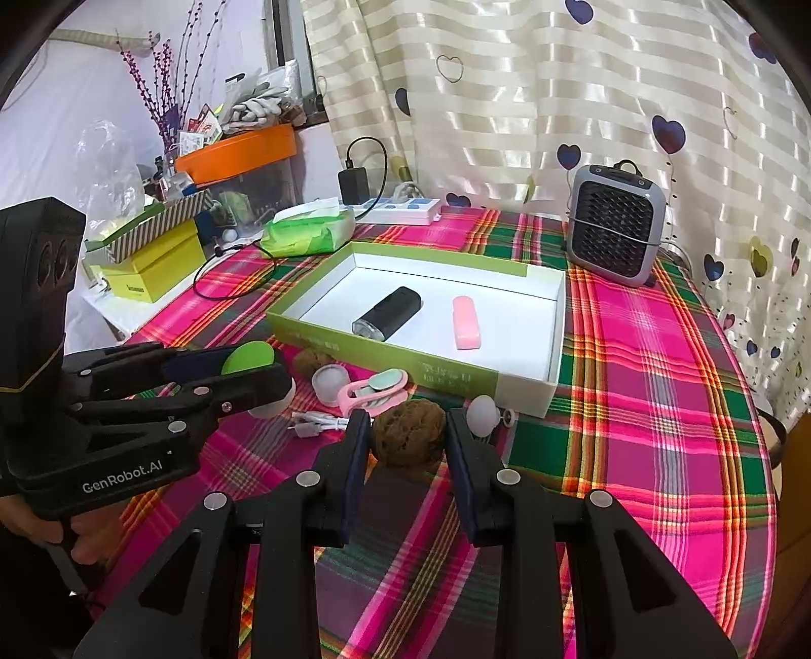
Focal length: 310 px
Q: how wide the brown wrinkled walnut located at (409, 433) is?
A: 1.0 in.
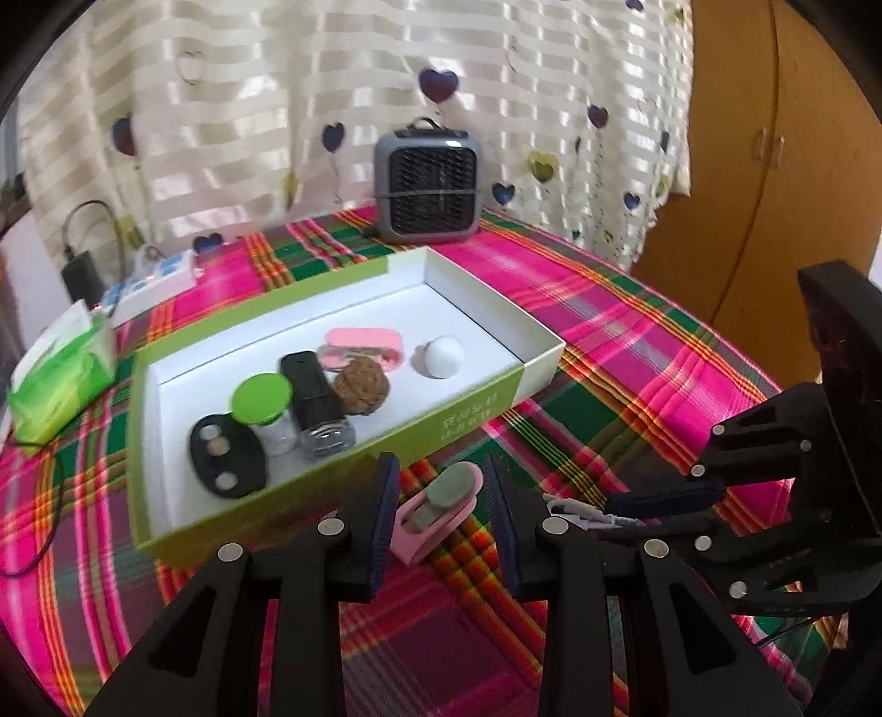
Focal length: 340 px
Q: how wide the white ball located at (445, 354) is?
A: 0.9 in.
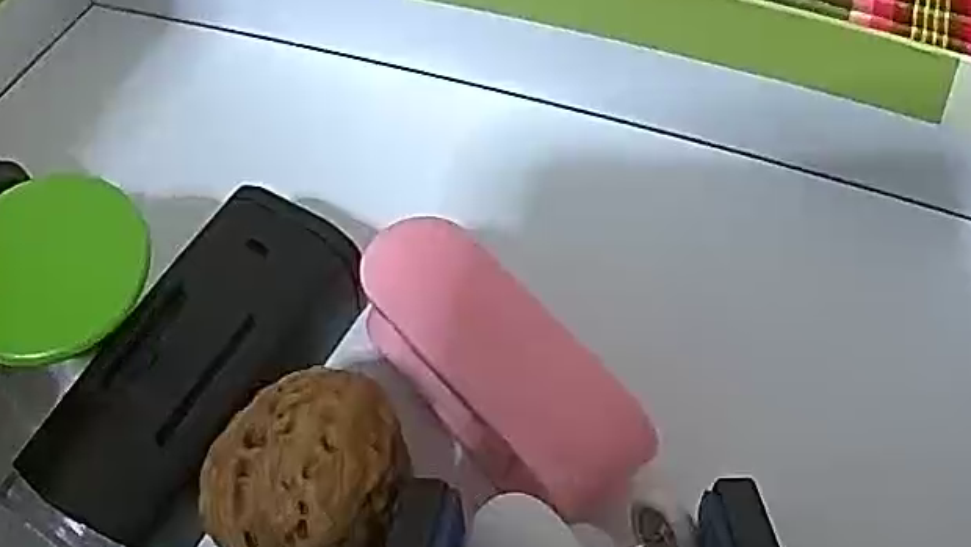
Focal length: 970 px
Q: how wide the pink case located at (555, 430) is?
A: 0.8 in.
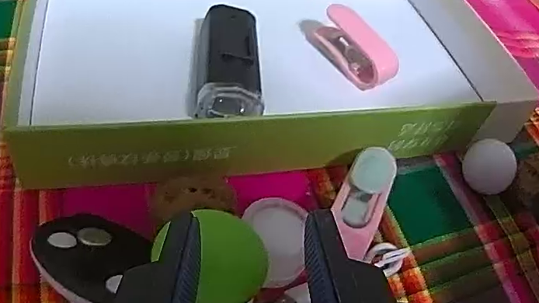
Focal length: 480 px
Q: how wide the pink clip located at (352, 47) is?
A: 1.1 in.
